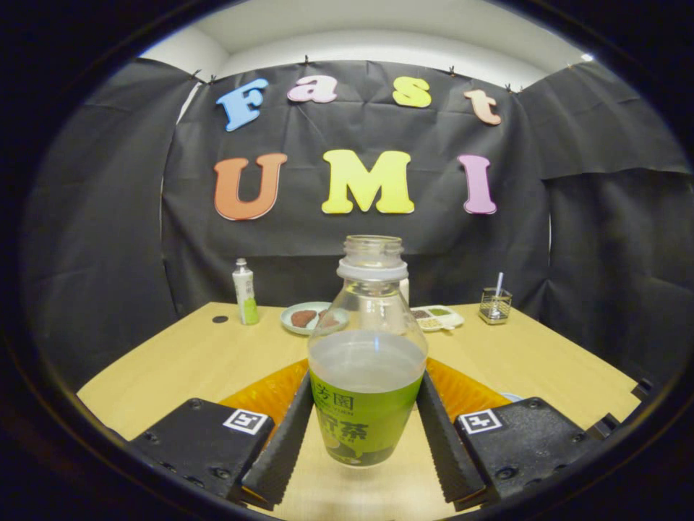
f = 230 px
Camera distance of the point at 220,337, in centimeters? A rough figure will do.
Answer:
50 cm from the camera.
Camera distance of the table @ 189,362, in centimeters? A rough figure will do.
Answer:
36 cm from the camera.
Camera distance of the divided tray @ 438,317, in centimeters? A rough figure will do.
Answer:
61 cm from the camera.
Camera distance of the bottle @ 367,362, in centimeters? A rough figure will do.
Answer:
9 cm from the camera.
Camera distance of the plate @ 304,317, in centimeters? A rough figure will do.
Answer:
63 cm from the camera.
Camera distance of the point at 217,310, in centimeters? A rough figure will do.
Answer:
69 cm from the camera.
